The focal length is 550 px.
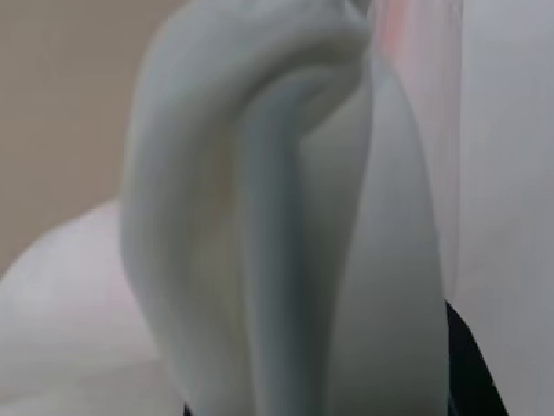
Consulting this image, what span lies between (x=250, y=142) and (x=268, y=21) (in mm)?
18

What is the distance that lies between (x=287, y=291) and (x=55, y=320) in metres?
0.13

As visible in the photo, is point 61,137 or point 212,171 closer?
point 212,171

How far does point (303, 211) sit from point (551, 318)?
0.12 metres

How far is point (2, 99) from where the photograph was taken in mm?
253

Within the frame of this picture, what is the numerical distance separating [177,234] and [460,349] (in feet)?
0.14

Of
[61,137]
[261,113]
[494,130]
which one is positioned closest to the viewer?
[261,113]

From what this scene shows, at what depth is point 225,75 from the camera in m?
0.07

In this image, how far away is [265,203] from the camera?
69 mm

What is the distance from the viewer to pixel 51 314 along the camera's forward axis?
172 millimetres

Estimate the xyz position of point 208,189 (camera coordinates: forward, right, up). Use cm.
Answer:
(7.1, -0.9, 0.3)

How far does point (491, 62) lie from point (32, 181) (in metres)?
0.19

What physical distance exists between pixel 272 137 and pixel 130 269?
0.092 ft

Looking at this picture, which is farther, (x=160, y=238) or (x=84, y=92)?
(x=84, y=92)

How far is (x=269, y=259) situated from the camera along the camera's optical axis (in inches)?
2.74

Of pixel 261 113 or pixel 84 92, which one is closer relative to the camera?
pixel 261 113

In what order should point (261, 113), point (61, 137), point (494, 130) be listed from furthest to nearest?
point (61, 137) > point (494, 130) > point (261, 113)

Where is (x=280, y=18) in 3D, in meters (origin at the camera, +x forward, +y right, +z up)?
(0.073, 0.000, 0.026)

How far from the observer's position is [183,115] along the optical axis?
0.07 m

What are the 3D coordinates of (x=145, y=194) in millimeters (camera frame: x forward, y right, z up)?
(73, -18, 2)

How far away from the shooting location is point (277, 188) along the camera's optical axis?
6.9 centimetres

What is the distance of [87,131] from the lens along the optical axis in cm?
22.9

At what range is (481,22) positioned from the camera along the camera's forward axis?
7.94 inches
